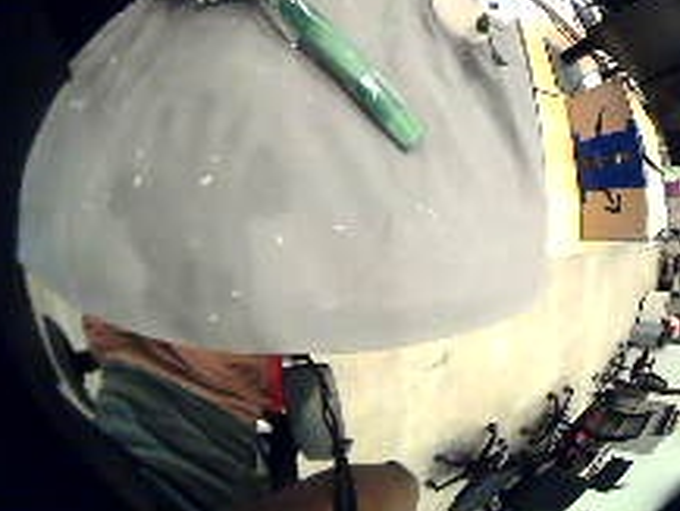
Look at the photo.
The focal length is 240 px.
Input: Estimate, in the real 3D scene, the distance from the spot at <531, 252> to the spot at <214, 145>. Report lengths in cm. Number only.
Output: 44.0
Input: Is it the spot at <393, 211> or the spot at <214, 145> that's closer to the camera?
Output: spot at <214, 145>
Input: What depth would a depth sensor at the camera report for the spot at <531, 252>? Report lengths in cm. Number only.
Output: 30.7
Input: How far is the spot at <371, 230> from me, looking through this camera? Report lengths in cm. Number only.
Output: 25.1
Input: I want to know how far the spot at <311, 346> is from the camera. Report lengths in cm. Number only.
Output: 25.6
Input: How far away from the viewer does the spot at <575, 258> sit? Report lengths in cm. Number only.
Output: 135.6
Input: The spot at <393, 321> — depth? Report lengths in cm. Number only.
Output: 27.0
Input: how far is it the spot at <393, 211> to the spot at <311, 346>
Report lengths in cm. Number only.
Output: 16.5
